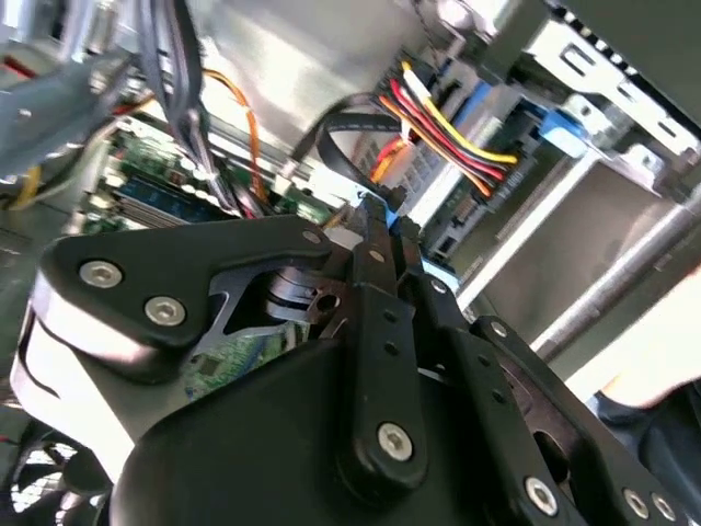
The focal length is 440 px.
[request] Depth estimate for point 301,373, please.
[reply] Depth: 7.7 centimetres.
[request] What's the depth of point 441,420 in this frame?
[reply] Maybe 8.1 centimetres.
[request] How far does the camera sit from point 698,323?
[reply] I'd say 42.8 centimetres.
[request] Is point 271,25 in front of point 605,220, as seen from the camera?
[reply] no
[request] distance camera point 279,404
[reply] Somewhere near 6.9 centimetres.
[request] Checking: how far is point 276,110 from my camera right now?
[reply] It's roughly 29.4 centimetres from the lens.
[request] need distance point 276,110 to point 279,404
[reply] Roughly 26.0 centimetres in a straight line.
